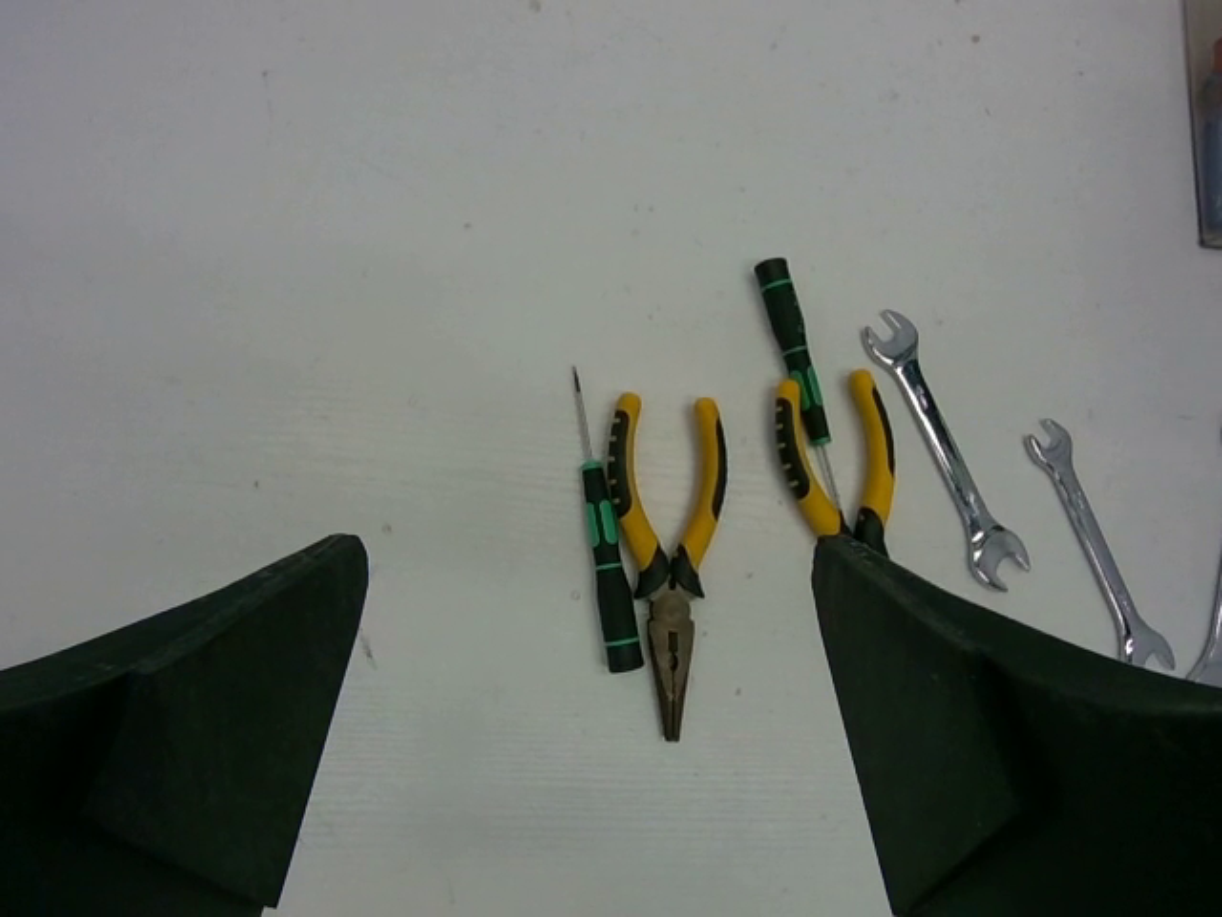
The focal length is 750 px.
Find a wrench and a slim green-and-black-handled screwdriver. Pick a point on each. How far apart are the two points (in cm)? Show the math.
Wrench: at (990, 543), depth ≈ 37.7 cm
Slim green-and-black-handled screwdriver: at (617, 606), depth ≈ 33.4 cm
Gap in the image plane ≈ 19.1 cm
Depth gap = 37.7 - 33.4 = 4.3 cm
Total distance = √(gap in the image plane² + depth gap²) = √(19.1² + 4.3²) = 19.6 cm
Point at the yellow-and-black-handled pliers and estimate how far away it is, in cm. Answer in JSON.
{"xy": [821, 514], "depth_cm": 35.7}
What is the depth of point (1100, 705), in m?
0.063
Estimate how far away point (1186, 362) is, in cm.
41.6
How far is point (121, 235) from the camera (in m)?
0.338
